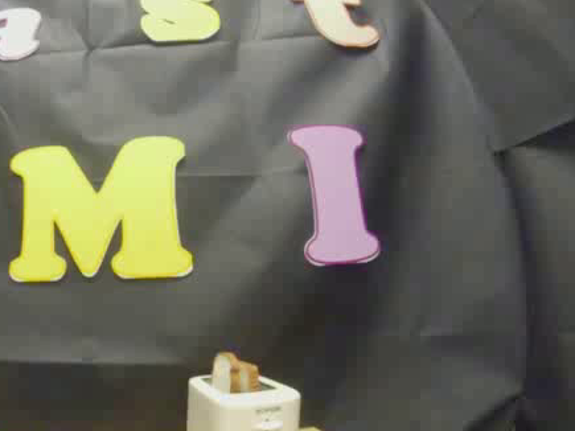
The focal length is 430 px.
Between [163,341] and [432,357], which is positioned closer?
[163,341]

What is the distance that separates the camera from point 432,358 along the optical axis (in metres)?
0.817

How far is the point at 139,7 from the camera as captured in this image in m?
0.943

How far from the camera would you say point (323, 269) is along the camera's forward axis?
0.801m

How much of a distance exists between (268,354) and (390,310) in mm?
269

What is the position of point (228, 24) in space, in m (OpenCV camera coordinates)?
(-0.095, -0.543, 0.967)

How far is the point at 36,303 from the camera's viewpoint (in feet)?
2.139

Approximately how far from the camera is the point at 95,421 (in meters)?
0.627

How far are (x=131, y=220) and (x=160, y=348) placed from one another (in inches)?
11.02

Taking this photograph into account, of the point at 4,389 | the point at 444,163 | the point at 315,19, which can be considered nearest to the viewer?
the point at 4,389

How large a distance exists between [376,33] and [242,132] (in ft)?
1.717

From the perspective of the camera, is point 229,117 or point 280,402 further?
point 229,117

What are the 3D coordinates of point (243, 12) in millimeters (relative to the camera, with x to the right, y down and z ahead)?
(-50, -594, 991)

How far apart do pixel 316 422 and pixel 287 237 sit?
42.5cm

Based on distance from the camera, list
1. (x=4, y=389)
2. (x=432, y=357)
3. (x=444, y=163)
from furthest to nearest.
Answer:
(x=444, y=163)
(x=432, y=357)
(x=4, y=389)

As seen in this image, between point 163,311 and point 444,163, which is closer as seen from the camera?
point 163,311

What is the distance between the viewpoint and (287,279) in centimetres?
78.3

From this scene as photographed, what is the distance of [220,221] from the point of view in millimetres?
792

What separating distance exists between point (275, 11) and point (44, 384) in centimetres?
112.6

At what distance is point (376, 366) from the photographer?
0.800 m

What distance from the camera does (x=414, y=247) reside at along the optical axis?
0.859 metres

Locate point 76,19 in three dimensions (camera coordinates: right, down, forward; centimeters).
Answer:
(-47.0, -60.5, 89.3)

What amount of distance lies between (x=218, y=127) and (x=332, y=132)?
236 millimetres
